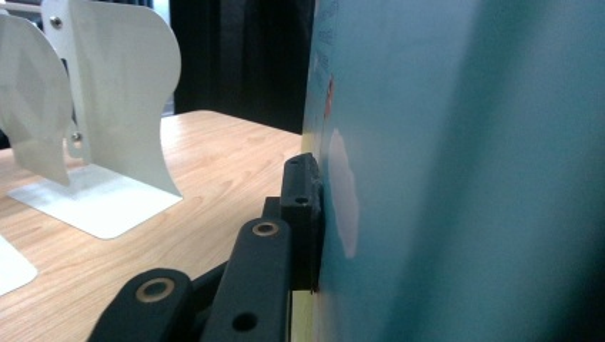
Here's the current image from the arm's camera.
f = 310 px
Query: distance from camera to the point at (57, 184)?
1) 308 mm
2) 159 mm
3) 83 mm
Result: 1
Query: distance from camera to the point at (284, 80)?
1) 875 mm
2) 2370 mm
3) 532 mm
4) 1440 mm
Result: 4
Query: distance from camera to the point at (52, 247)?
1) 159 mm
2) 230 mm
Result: 2
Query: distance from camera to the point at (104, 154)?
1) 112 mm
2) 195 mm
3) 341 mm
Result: 3
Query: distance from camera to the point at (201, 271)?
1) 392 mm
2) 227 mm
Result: 2
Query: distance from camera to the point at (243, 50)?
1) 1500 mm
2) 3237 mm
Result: 1
